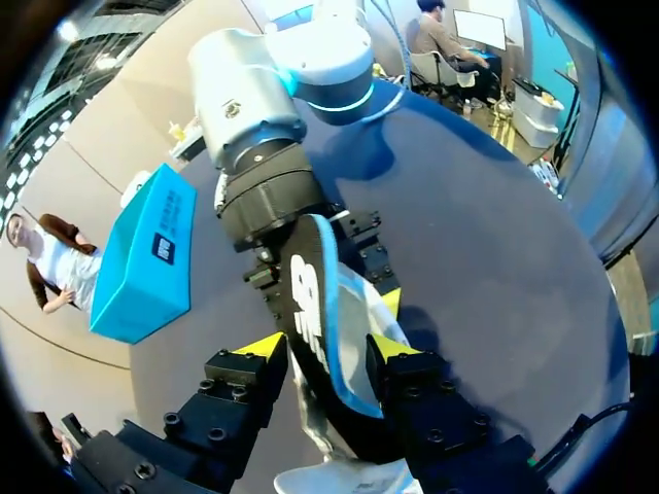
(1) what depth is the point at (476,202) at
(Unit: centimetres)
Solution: I'd estimate 24 centimetres.
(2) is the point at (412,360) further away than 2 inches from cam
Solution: Yes
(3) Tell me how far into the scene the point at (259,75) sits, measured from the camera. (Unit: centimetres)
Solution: It's about 14 centimetres away.
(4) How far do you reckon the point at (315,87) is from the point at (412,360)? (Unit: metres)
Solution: It comes to 0.25 metres.
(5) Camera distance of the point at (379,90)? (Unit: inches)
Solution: About 18 inches.
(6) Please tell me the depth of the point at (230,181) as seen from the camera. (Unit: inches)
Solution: Somewhere near 6 inches.
